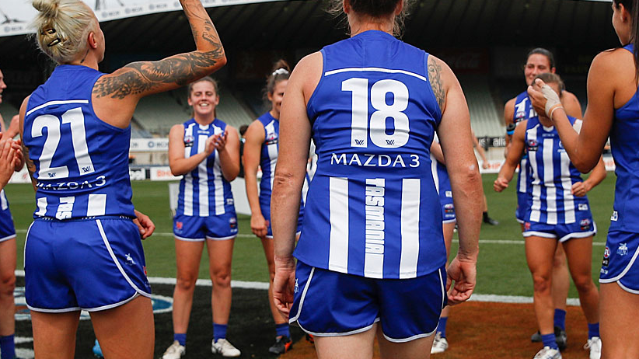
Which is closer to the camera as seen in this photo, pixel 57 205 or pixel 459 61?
pixel 57 205

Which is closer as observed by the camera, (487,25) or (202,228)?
(202,228)

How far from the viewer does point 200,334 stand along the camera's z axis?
266 inches

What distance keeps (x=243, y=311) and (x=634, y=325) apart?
506 cm

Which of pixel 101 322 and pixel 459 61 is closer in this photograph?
pixel 101 322

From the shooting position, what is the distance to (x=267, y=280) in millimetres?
9704

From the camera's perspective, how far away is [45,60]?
3.71 m

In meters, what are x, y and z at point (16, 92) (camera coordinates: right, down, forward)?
(-18.30, -5.27, 48.28)

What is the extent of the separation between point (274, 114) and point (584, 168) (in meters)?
3.31

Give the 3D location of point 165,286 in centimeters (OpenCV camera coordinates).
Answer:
(-182, 126, 934)

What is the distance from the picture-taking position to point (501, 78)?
4921 centimetres

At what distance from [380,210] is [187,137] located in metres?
3.74

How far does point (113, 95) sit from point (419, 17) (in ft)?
130

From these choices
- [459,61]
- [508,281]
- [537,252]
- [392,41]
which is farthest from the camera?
[459,61]

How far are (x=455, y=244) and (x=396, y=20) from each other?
9557 mm

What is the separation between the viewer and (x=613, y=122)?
3.12 meters

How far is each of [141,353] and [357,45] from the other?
145 centimetres

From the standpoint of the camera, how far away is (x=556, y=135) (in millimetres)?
5901

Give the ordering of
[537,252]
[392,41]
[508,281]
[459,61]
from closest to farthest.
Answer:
[392,41]
[537,252]
[508,281]
[459,61]

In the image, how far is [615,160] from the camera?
10.8 feet

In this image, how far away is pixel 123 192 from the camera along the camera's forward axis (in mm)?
3097

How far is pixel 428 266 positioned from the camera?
262cm

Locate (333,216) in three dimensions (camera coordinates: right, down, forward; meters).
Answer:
(0.05, 0.12, 2.61)
